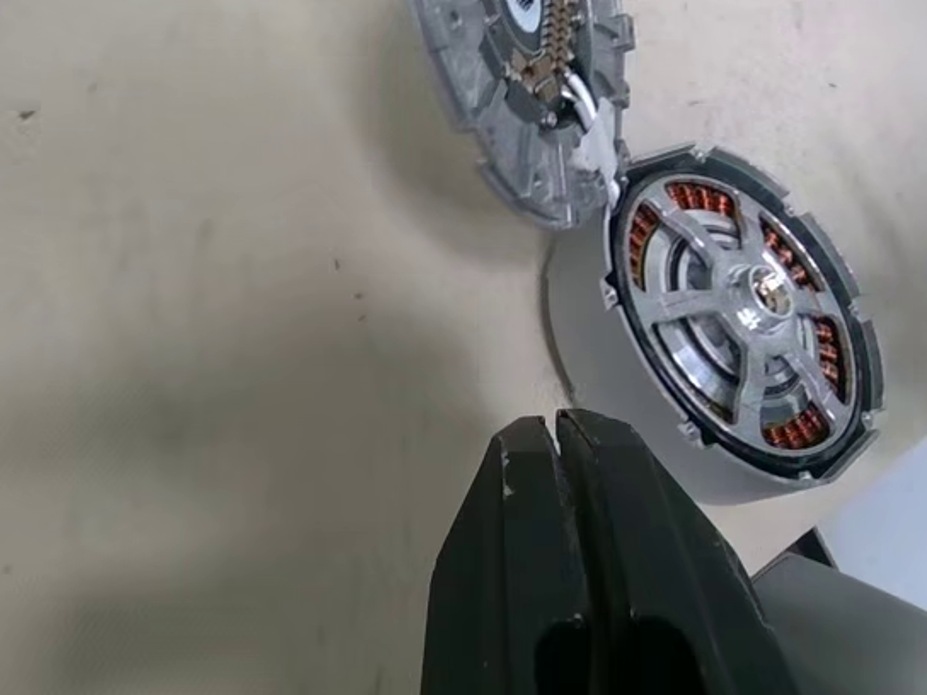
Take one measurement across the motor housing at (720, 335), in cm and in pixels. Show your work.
True size ≈ 8.1 cm
Edges: (604, 225), (852, 460)
Size in the image = sqrt((852 - 604)^2 + (460 - 225)^2) = 342 px
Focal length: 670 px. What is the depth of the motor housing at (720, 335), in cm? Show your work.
Distance = focal length * true size / size in the image = 670 * 8.1 / 342 = 15.9 cm
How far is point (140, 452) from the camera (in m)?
0.114
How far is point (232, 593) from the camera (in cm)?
11.4
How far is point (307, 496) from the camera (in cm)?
12.5
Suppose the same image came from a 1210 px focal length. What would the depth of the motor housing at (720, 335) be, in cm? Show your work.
Distance = focal length * true size / size in the image = 1210 * 8.1 / 342 = 28.7 cm
